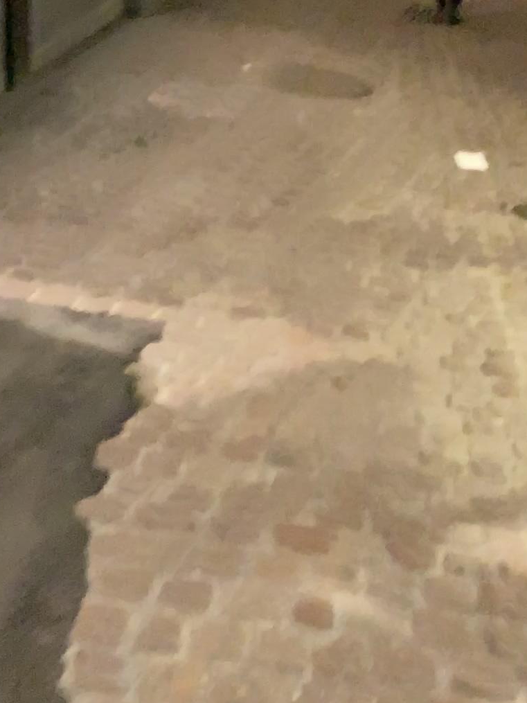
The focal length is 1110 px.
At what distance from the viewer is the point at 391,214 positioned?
4.21 m

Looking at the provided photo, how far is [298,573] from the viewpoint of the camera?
205cm

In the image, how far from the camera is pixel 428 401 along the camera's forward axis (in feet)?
9.18

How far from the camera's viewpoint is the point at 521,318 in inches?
135

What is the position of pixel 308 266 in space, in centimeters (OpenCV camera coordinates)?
(14, -27, 359)

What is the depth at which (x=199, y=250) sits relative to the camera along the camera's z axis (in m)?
3.58

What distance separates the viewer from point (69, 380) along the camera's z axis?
8.61 feet

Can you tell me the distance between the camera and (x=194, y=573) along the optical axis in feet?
6.57

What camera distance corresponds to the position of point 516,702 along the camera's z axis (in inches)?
71.0

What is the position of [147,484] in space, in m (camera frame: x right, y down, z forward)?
(-0.24, 0.27, 2.26)

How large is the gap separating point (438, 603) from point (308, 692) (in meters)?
0.37

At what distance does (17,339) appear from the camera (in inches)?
110

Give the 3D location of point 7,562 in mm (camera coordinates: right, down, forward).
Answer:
(-457, 376, 1951)

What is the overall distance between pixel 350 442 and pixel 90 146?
235 centimetres
